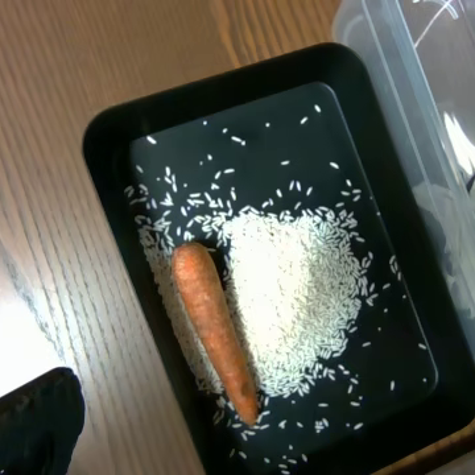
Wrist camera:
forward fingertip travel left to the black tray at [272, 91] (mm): 249
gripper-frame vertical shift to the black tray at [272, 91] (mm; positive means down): -31
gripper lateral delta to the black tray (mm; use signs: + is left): +5
